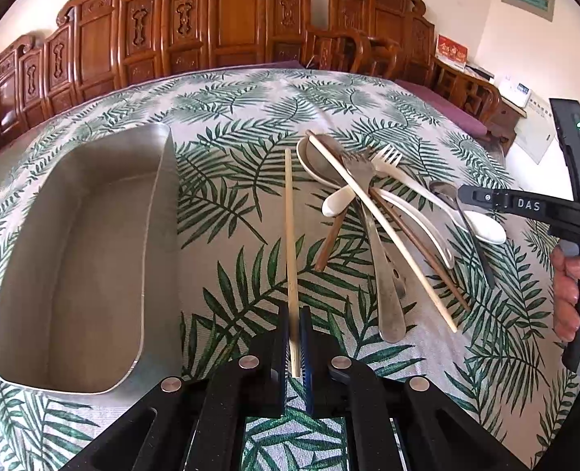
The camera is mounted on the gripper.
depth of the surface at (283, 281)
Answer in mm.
156mm.

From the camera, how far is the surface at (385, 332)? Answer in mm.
137mm.

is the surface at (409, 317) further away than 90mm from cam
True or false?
True.

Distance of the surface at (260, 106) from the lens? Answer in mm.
337mm.

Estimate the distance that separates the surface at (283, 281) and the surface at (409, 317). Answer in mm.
87mm.

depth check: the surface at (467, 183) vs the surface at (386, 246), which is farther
The surface at (467, 183).

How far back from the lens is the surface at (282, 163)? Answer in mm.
240mm.

